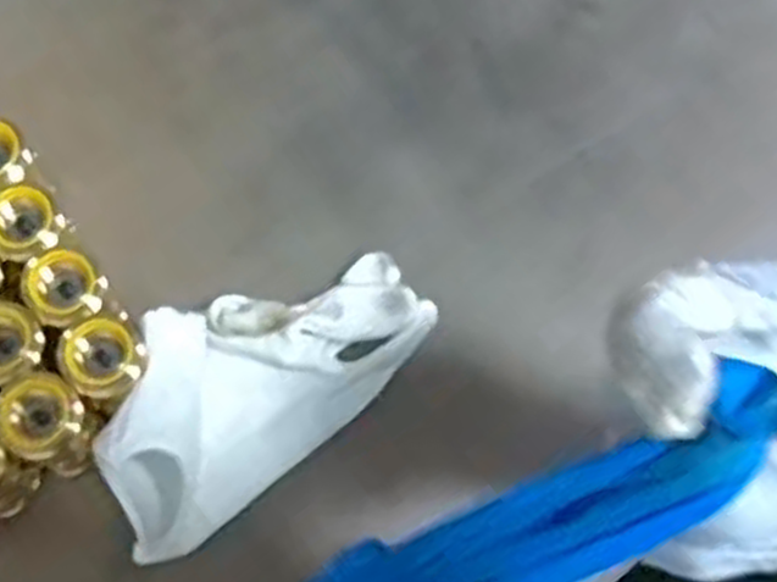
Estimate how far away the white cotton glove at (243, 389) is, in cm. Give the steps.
Opposite edges: (106, 485), (387, 255)
Actual span ≈ 14.8 cm
Span in the image = √((387 - 106)² + (485 - 255)²) = 363 px
Focal length ≈ 970 px
Depth = focal length × actual span / span in the image = 970 × 14.8 / 363 = 39.5 cm
